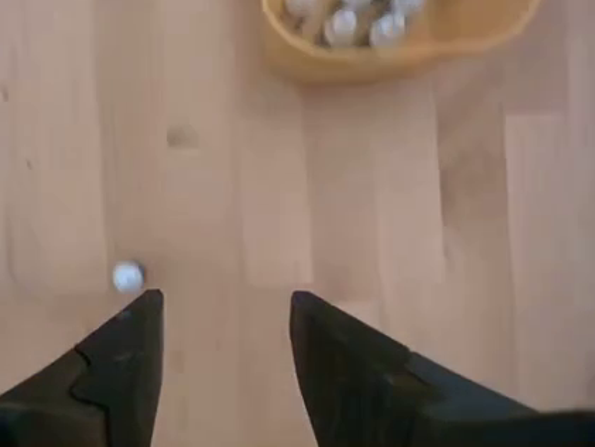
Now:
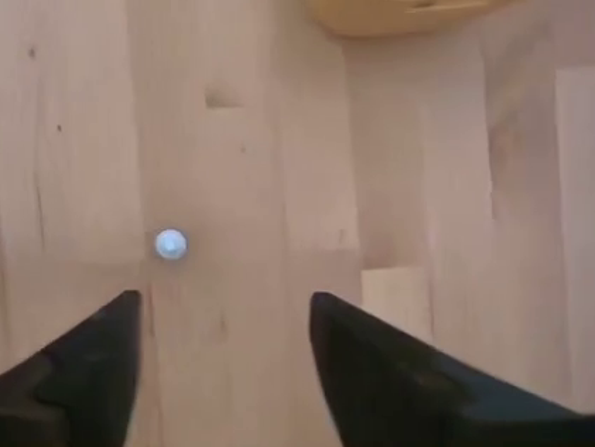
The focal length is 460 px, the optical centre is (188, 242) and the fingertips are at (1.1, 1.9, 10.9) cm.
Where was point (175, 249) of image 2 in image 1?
[128, 283]
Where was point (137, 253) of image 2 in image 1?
[101, 283]
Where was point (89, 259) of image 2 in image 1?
[55, 288]
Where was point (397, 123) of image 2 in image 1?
[352, 164]
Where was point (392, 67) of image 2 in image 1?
[348, 111]
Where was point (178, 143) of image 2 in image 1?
[142, 180]
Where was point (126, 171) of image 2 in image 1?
[91, 205]
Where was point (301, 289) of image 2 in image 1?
[257, 318]
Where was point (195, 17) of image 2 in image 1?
[161, 64]
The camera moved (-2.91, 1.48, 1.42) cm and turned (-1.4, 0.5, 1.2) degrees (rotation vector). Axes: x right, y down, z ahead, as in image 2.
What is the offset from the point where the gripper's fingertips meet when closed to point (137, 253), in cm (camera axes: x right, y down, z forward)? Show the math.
In image 1: (101, 283)
Lens distortion: small
Without the rotation = (101, 283) rotated by (1.4, -0.5, -1.2) degrees = (98, 274)
Disparity in x = 98 - 137 = -39 px
Pixels from centre = 98 - 188 = -90 px
Depth = (focal length × move right - pixels from centre × move ahead) / disparity = (460 × (-2.91) - (-90) × 1.42) / (-39) = (-1338.6 - (-127.8)) / (-39) = -1210.8 / (-39) = 31.0 cm
Right of the camera = (x - centre x) × depth / focal length = (137 - 188) × 31.0 / 460 = -3.4 cm
Down from the camera = (y - centre y) × depth / focal length = (253 - 242) × 31.0 / 460 = 0.7 cm
From the fingertips = (right, down, depth) - fingertips = (-3.4, 0.7, 31.0) - (1.1, 1.9, 10.9) = (-4.5, -1.2, 20.1) cm
Is that point where the fingertips would close? no
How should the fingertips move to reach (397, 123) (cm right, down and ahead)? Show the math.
In image 1: (352, 164)
Lens distortion: small
Without the rotation = (352, 164) rotated by (1.4, -0.5, -1.2) degrees = (346, 149)
Disparity in x = 346 - 397 = -51 px
Pixels from centre = 346 - 188 = 158 px
Depth = (focal length × move right - pixels from centre × move ahead) / disparity = (460 × (-2.91) - 158 × 1.42) / (-51) = (-1338.6 - 224.36) / (-51) = -1562.96 / (-51) = 30.6 cm
Right of the camera ≈ 14.1 cm
Down from the camera ≈ -8.0 cm
From the fingertips = (right, down, depth) - fingertips = (14.1, -8.0, 30.6) - (1.1, 1.9, 10.9) = (13.0, -9.9, 19.7) cm
Is that point where the fingertips would close? no
